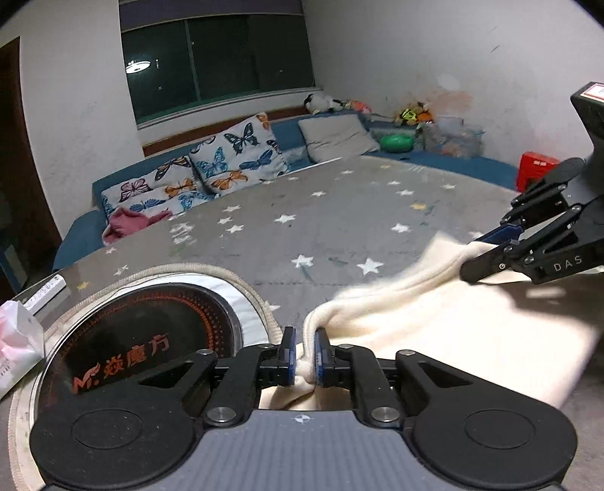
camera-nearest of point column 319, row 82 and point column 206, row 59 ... point column 206, row 59
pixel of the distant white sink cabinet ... not in the image
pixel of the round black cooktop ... column 140, row 336
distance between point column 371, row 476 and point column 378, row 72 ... 9.3 feet
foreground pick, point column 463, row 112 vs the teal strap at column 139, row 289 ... no teal strap in this image
